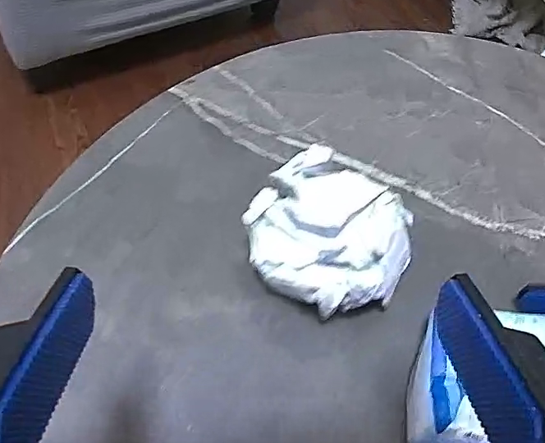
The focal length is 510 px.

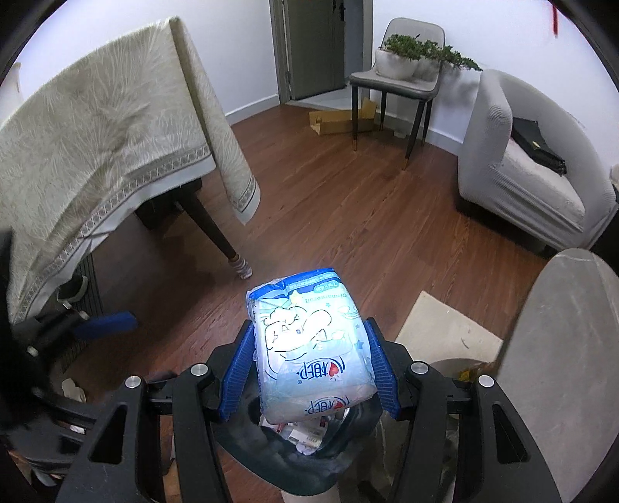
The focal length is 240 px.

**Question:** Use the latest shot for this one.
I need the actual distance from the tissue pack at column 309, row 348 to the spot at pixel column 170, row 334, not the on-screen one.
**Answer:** ~28.3 in

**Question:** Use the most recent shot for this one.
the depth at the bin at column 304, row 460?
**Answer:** ~16.1 in

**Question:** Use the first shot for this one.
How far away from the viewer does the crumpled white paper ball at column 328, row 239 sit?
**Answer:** ~7.0 in

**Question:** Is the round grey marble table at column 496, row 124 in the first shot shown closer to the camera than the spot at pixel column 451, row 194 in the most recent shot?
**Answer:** yes

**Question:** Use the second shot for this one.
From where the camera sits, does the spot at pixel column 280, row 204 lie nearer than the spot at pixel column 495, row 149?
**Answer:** no

